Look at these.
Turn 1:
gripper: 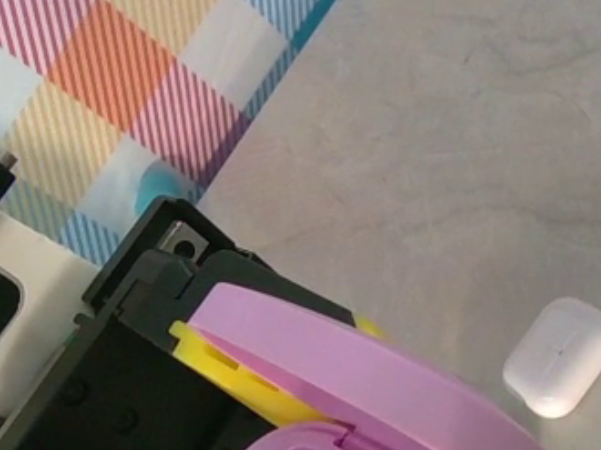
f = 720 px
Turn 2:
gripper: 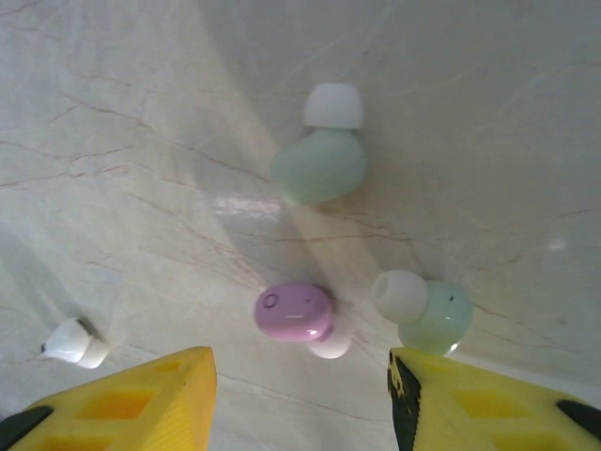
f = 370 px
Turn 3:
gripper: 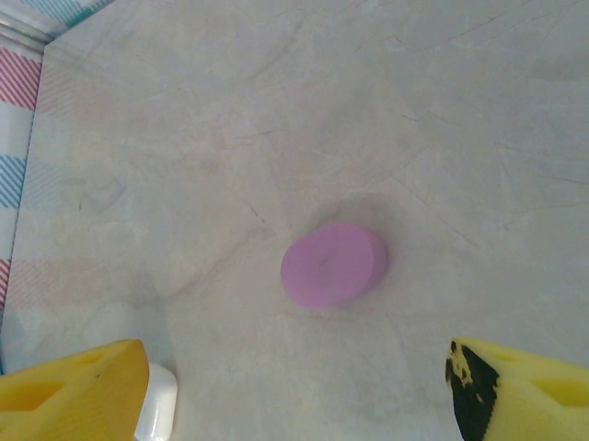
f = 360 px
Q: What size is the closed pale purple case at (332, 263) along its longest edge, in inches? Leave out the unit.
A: 2.4
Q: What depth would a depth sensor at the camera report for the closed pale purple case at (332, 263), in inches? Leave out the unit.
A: 7.4
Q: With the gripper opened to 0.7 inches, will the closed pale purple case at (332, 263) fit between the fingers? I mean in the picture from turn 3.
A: no
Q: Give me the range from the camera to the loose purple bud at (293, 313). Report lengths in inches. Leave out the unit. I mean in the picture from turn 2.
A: 3.9
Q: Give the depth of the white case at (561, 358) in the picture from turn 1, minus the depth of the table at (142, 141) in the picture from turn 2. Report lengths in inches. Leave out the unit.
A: 9.7
